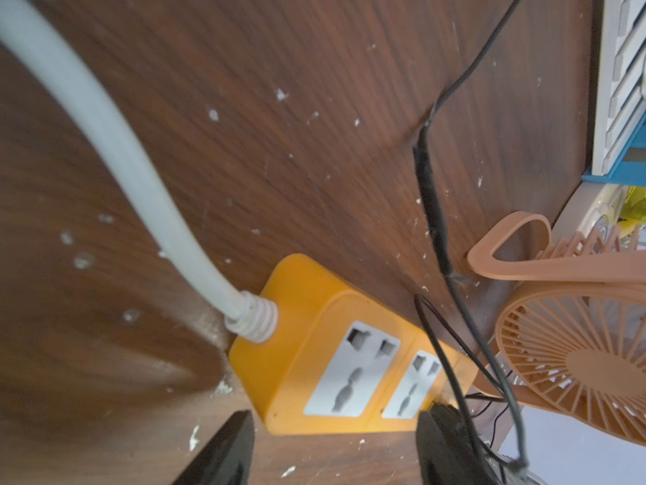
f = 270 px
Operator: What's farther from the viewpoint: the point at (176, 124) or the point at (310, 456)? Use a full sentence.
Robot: Of the point at (176, 124) and the point at (310, 456), the one farther from the camera is the point at (310, 456).
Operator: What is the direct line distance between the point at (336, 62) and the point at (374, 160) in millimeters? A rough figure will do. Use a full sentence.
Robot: The point at (336, 62) and the point at (374, 160) sit about 37 mm from each other.
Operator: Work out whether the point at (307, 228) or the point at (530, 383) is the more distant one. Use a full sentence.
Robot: In terms of distance to the camera, between the point at (307, 228) and the point at (530, 383) the larger belongs to the point at (530, 383).
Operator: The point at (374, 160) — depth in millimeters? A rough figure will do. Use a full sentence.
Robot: The point at (374, 160) appears at a camera distance of 117 mm.
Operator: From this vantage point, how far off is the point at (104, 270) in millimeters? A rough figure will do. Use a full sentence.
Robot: In camera coordinates, the point at (104, 270) has a depth of 72 mm.
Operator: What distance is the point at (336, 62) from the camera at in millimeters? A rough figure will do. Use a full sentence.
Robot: The point at (336, 62) appears at a camera distance of 95 mm.
